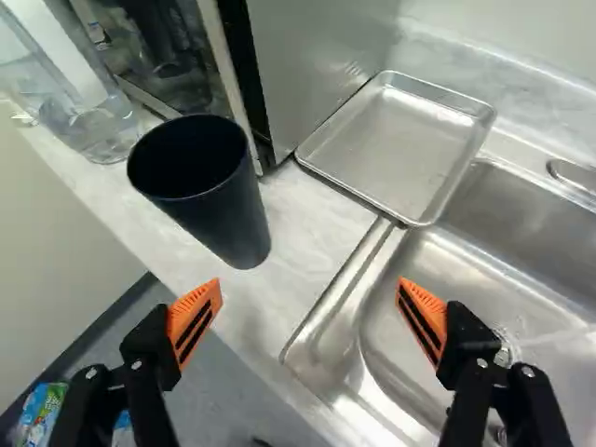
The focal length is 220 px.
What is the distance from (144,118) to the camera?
444 mm

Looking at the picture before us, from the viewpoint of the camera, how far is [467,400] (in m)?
0.09

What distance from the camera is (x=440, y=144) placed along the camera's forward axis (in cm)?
39.4

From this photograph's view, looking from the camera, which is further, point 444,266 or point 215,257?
point 444,266

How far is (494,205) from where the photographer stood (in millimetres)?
423

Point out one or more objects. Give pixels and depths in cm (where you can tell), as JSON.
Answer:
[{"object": "metal tray", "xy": [401, 140], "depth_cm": 40.3}, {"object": "clear pitcher", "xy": [93, 130]}]

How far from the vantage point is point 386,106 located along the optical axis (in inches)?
17.77

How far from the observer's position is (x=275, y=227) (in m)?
0.33

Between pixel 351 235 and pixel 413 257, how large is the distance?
0.893 feet

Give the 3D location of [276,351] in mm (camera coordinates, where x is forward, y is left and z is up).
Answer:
(255, 34, -136)

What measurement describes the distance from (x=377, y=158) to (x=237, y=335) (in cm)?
34.3

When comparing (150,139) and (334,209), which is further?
(334,209)

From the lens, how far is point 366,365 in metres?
0.25

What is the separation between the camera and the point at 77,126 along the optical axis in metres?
0.33

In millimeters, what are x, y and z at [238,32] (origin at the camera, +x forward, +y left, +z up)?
(184, 56, 169)

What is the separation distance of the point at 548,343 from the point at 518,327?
61 millimetres

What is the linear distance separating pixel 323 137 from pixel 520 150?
353mm

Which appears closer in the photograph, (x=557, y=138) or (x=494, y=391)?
(x=494, y=391)
